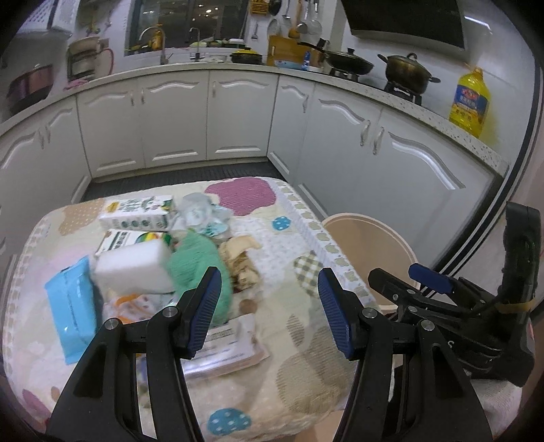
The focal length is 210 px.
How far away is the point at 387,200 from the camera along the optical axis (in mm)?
642

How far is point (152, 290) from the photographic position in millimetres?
187

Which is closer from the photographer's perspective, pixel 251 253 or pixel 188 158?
pixel 251 253

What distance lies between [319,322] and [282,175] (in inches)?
48.43

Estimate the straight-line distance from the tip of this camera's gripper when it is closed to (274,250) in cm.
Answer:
15.9

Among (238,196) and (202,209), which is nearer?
(202,209)

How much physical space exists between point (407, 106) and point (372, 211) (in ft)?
1.335

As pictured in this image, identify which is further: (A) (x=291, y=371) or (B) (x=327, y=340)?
(B) (x=327, y=340)

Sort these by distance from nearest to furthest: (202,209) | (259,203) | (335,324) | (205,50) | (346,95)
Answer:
(335,324) → (202,209) → (259,203) → (346,95) → (205,50)

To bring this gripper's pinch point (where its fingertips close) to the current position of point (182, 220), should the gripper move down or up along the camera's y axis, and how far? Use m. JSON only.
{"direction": "up", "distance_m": 0.037}

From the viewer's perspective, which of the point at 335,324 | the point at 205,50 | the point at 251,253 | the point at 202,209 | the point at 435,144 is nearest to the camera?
the point at 335,324

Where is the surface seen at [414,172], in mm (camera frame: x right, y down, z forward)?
(445, -154, 519)

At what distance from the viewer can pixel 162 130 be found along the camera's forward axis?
1.146 meters

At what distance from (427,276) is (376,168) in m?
0.596

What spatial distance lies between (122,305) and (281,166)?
132.7 cm

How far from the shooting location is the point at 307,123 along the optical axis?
3.284 ft

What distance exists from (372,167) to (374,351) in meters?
0.751

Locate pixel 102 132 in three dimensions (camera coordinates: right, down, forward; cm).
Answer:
(-109.3, -58.6, 94.8)

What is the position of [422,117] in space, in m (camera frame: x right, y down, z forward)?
(0.431, -0.297, 0.418)

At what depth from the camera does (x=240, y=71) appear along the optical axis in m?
1.073

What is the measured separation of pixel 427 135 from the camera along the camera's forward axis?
441mm

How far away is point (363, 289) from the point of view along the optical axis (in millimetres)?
253

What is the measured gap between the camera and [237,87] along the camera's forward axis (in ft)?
3.741

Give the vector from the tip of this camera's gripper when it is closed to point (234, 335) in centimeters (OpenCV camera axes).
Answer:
(-3.3, 7.2, 4.5)

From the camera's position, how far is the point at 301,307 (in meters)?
0.228

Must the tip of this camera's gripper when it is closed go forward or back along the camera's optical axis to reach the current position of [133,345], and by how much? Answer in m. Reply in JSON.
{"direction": "back", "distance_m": 0.070}
